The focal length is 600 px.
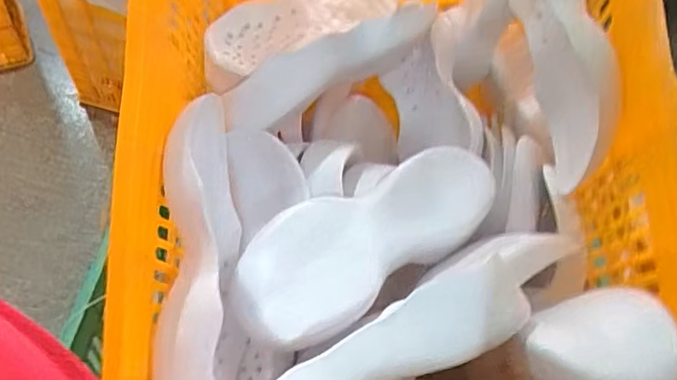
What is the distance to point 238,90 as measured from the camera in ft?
2.24

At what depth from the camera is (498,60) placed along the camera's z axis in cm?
84.4

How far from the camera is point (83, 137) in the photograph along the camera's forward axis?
165.9 centimetres

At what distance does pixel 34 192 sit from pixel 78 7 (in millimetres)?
485

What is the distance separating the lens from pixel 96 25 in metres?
1.49

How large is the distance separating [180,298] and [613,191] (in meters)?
0.45

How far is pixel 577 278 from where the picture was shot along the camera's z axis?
62.3cm

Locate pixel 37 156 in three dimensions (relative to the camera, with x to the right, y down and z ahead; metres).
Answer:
(-0.820, -0.092, 1.621)

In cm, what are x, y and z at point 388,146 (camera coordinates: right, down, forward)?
(7.3, -6.4, 86.7)

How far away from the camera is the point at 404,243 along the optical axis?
601mm

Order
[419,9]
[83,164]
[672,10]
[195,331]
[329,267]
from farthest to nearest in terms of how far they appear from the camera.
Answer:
[672,10], [83,164], [419,9], [329,267], [195,331]

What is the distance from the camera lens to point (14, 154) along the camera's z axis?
1.65 meters

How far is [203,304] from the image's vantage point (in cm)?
52.4

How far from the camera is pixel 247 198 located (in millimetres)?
662

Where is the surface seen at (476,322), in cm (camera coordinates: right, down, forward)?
(10.1, 9.7, 43.6)

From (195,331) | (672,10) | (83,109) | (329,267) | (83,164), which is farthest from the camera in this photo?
(672,10)

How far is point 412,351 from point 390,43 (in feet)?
1.36

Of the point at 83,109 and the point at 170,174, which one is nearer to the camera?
the point at 170,174

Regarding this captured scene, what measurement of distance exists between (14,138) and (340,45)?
1330 mm

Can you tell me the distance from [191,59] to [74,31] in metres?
1.07

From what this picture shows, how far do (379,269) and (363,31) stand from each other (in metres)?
0.30

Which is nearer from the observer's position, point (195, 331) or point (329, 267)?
point (195, 331)

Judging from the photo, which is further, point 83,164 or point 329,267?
point 83,164
